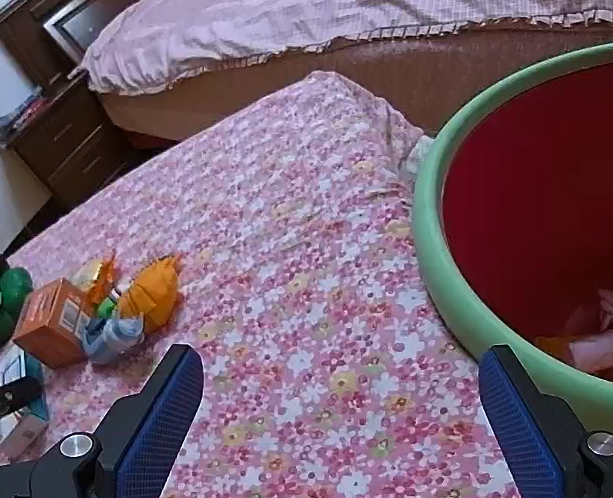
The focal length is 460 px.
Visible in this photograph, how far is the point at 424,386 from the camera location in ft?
0.581

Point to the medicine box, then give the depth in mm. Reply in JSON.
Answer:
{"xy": [21, 433], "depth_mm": 255}

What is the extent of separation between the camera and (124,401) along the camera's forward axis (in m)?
0.092

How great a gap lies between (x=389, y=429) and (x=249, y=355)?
88 mm

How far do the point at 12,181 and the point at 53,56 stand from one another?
0.599m

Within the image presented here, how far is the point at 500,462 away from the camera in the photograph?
143 mm

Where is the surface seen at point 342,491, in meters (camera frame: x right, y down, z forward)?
(0.013, 0.096, 0.164)

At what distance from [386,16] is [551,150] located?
1.763ft

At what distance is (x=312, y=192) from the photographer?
0.295 m

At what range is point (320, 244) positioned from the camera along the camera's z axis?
0.259m

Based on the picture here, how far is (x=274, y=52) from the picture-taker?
87.0 centimetres

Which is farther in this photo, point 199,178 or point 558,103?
point 199,178

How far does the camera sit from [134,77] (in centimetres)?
137.2

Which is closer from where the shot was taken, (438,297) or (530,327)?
(438,297)

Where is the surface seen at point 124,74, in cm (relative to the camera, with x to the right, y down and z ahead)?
(-64.0, -59.2, 142.5)

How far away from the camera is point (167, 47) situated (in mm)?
1253

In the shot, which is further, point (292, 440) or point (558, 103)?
point (558, 103)

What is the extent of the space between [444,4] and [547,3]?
173 mm
